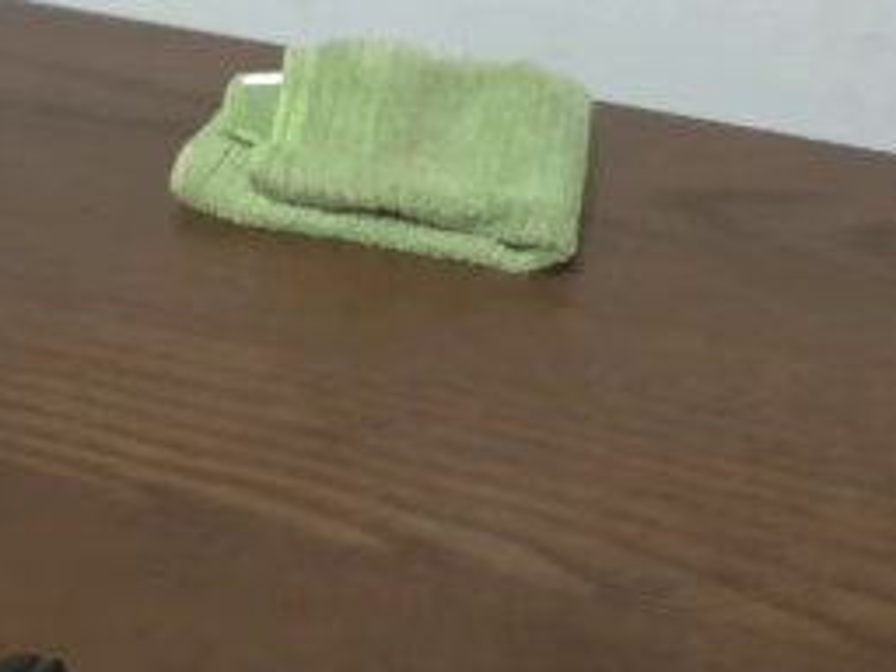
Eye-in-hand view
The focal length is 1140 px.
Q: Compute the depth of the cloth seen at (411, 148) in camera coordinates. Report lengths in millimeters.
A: It's 482 mm away.
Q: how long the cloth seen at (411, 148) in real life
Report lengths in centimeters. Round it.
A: 16 cm end to end.
